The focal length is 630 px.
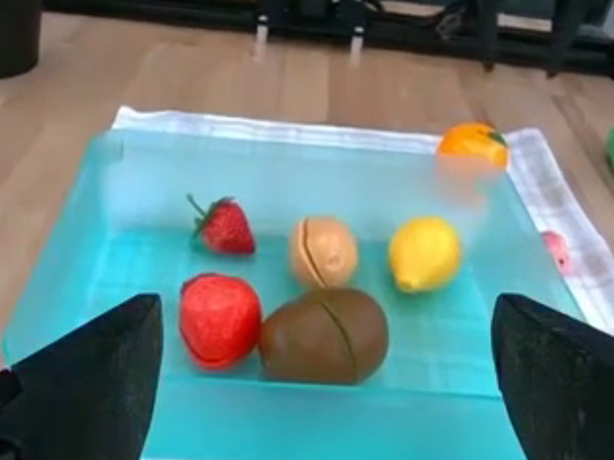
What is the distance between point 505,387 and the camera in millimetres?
99

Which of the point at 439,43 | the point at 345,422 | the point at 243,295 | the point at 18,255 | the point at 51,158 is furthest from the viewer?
the point at 439,43

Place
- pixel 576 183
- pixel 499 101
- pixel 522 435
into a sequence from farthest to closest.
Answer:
pixel 499 101
pixel 576 183
pixel 522 435

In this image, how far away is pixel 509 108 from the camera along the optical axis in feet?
2.10

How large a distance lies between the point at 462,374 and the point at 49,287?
22.1cm

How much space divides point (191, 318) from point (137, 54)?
0.41m

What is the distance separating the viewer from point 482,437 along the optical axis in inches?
10.73

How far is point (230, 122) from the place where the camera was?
538mm

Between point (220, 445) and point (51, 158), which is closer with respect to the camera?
point (220, 445)

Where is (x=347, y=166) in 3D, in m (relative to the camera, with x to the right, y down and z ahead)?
(0.025, -0.040, 0.399)

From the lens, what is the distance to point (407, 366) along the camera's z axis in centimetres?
34.7

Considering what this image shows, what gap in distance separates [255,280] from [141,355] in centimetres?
28.9

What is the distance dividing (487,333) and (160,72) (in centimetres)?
40.6

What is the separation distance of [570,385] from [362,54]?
2.177 ft

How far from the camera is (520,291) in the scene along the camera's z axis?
35.5cm

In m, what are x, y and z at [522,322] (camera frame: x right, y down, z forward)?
(0.032, 0.014, 0.095)

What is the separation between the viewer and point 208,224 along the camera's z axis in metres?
0.39

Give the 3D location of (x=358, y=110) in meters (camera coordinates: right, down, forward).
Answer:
(0.048, -0.113, 0.595)

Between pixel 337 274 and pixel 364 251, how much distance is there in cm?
6.7

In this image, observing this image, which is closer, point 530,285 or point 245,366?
point 245,366

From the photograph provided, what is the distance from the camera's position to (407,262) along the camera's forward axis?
0.37 m

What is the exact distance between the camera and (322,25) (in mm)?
705
